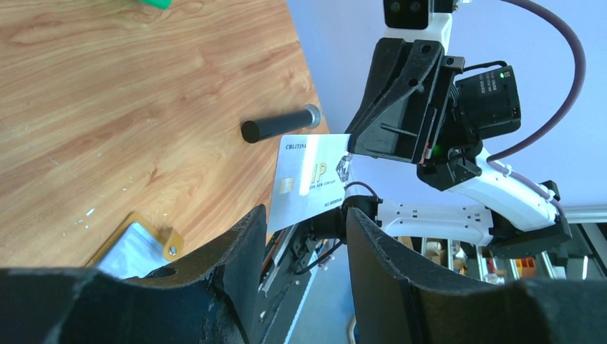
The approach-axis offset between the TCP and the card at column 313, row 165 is 0.039 m.
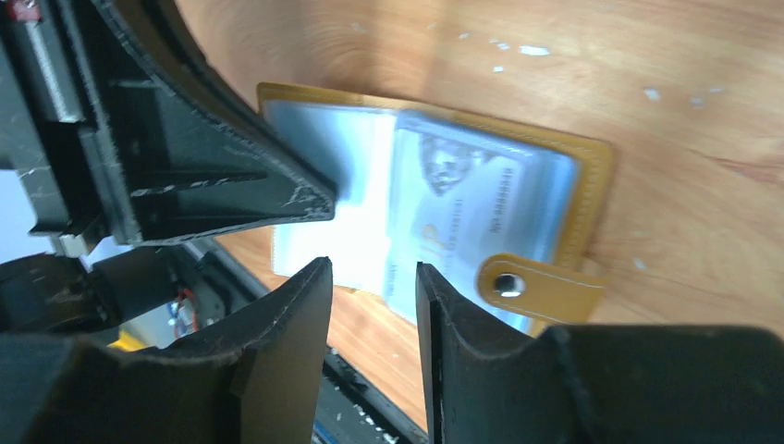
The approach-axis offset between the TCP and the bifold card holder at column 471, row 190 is 0.020 m.
